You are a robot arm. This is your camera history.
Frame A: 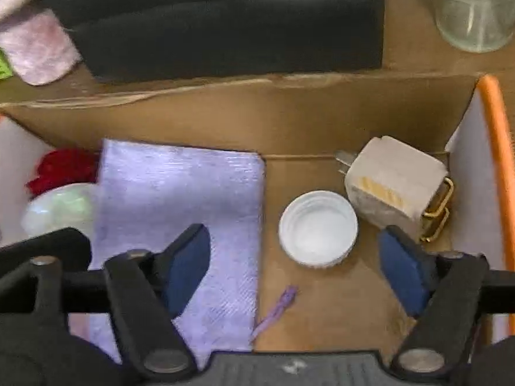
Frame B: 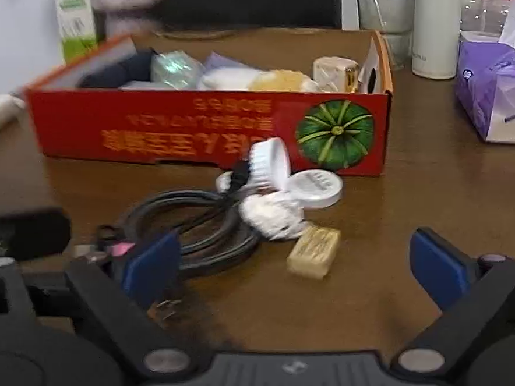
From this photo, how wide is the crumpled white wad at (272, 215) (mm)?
approximately 38mm
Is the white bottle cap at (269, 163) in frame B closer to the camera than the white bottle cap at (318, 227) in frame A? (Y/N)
N
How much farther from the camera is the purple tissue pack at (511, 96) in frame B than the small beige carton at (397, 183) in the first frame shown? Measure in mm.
160mm
